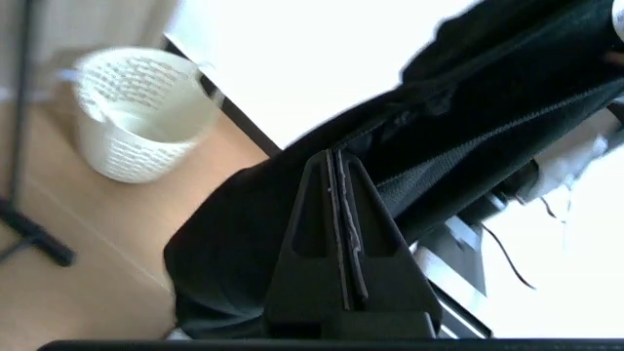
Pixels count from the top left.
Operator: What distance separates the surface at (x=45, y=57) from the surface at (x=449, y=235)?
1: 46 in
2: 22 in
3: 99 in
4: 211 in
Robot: 1
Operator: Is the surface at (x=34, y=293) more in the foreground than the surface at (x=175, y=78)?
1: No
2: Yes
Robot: 2
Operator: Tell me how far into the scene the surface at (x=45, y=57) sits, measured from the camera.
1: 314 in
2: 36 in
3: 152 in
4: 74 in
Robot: 2
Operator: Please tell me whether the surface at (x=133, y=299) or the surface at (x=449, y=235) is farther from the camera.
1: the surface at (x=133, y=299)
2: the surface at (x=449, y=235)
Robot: 1
